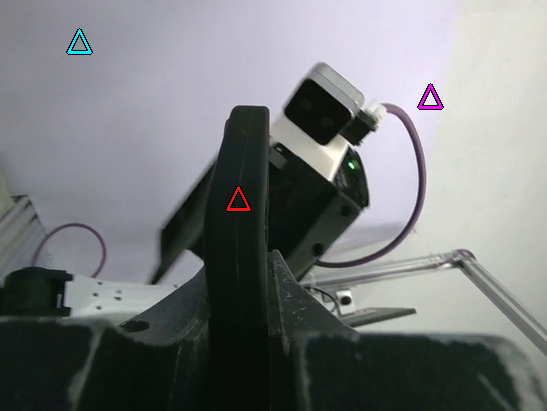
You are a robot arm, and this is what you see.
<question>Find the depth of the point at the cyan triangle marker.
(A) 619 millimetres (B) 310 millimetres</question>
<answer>(A)</answer>
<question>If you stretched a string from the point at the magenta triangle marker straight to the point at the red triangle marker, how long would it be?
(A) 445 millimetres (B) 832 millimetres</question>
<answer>(B)</answer>
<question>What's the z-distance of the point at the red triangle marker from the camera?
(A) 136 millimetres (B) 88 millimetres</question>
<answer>(B)</answer>
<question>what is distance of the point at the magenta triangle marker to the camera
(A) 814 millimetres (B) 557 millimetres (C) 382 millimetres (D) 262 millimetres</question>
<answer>(A)</answer>
